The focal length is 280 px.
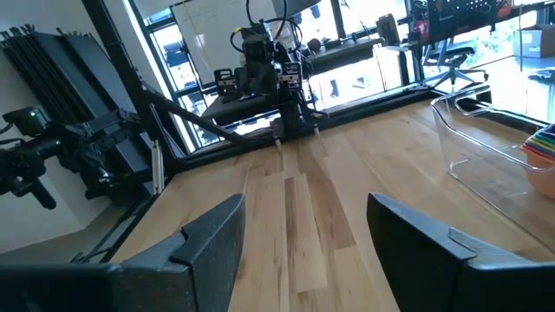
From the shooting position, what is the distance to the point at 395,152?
1.719ft

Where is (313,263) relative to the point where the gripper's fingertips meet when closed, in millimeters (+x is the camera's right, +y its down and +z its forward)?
(26, 109, 227)

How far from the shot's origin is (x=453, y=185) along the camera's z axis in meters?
0.387

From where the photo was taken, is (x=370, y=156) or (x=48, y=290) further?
(x=370, y=156)

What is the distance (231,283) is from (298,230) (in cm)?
32.3

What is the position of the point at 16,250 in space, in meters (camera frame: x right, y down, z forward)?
(-2.545, 0.890, 2.664)

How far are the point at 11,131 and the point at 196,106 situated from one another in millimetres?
2820

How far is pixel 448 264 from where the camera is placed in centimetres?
6.2

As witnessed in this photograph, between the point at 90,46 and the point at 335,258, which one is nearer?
the point at 335,258

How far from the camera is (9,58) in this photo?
2394 millimetres

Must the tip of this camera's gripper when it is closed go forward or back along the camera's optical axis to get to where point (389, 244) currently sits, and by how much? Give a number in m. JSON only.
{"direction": "back", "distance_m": 0.021}

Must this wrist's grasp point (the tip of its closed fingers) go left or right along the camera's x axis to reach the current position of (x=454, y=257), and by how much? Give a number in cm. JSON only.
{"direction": "right", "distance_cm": 2.7}

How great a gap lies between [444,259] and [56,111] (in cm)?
326.5

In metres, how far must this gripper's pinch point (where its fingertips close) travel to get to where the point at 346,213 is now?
0.313

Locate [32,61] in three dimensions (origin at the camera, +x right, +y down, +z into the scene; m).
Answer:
(-2.126, -0.813, 2.368)

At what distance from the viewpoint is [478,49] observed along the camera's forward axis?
2693 mm

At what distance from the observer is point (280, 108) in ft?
2.451

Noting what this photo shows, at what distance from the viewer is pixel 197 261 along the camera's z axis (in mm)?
60

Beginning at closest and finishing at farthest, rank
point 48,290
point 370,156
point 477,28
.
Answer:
point 48,290, point 370,156, point 477,28

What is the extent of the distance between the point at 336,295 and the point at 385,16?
2961 millimetres

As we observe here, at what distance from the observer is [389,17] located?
8.670ft

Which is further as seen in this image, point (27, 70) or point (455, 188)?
point (27, 70)

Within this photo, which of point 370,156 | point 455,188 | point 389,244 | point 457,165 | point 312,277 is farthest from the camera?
point 370,156

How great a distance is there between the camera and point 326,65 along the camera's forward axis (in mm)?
1170

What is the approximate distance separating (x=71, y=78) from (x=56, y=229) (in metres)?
1.424

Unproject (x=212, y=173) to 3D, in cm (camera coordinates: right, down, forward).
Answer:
(-18.0, 4.3, 71.7)

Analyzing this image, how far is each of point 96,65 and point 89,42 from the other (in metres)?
0.279
